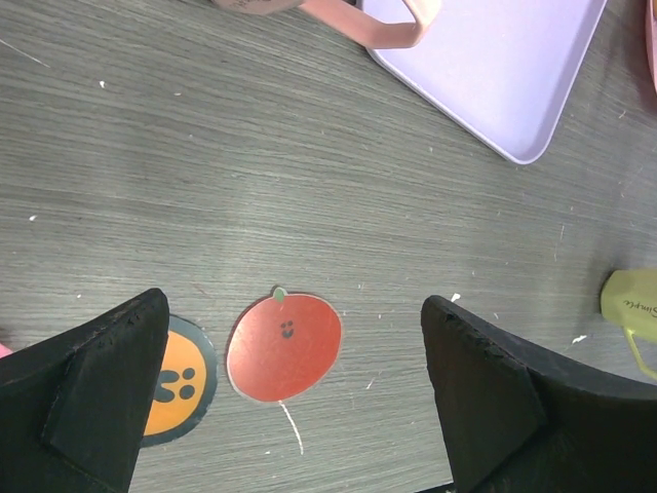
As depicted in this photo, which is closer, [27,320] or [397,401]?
[27,320]

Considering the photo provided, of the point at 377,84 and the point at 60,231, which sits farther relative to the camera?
the point at 377,84

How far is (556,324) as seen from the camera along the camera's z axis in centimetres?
49.1

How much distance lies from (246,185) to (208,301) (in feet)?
0.24

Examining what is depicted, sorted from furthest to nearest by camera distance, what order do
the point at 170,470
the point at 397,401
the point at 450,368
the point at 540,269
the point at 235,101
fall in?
the point at 540,269, the point at 397,401, the point at 170,470, the point at 235,101, the point at 450,368

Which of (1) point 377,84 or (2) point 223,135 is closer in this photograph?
(2) point 223,135

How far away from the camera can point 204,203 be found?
24.9 cm

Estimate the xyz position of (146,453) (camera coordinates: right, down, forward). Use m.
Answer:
(-0.111, 0.126, 0.261)

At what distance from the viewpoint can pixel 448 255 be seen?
371 millimetres

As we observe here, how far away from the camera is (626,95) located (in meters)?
0.46

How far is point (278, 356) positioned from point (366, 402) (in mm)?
100

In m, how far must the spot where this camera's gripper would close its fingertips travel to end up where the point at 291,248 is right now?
0.14

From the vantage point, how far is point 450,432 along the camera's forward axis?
122mm

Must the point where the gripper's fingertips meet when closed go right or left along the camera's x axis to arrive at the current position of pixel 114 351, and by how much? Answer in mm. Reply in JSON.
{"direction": "left", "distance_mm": 39}

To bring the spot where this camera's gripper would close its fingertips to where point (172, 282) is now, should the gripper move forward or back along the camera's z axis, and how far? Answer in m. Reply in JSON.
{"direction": "forward", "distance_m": 0.100}

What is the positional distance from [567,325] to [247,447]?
1.242ft

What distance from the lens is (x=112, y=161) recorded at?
21.8 centimetres

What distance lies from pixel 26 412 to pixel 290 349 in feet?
0.79

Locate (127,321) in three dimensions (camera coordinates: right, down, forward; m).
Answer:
(-0.052, 0.019, 0.111)

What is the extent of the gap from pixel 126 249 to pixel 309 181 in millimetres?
118

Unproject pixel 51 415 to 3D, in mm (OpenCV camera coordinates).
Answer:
(-50, 30, 76)

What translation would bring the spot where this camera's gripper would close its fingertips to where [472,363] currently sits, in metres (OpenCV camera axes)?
(0.046, 0.009, -0.042)

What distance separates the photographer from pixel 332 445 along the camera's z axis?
346 mm

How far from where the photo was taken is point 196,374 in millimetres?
268

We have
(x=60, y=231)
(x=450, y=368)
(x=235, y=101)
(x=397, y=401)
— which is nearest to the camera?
(x=450, y=368)

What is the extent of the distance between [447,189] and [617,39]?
0.25 metres

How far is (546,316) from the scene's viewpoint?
476 mm
